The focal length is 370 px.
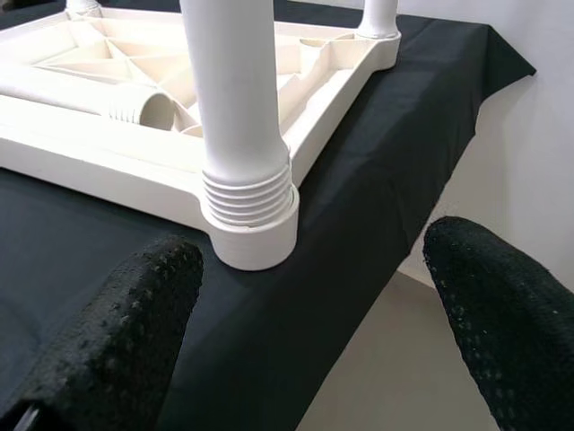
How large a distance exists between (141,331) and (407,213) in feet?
1.02

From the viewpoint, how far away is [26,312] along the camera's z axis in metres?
0.19

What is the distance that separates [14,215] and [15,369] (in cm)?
13.2

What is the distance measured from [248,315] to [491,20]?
638mm

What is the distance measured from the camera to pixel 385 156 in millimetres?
301

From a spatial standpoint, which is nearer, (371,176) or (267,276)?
(267,276)

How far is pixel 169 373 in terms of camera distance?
77mm

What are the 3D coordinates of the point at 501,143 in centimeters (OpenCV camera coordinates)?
(39.0, -13.1, 67.2)

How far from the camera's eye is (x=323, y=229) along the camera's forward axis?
23.8 cm

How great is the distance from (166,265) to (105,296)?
1.6cm

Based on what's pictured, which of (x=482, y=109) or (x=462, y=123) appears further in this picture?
(x=482, y=109)

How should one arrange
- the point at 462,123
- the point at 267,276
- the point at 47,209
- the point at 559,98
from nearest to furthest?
the point at 267,276 < the point at 47,209 < the point at 462,123 < the point at 559,98

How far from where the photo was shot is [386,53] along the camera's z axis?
1.349 ft

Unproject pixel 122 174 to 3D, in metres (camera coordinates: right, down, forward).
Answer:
(-0.111, -0.026, 0.242)

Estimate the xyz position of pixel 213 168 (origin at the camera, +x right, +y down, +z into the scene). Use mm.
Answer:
(-37, -22, 178)

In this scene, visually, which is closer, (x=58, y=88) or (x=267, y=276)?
(x=267, y=276)

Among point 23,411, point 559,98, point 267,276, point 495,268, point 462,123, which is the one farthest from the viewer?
point 559,98

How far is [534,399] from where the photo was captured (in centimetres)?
6.3

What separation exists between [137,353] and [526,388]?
6.9 cm

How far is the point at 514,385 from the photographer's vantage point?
6.8 centimetres

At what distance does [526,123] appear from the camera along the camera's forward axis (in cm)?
63.9

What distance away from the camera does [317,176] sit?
0.27 metres

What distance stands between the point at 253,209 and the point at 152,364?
0.12m
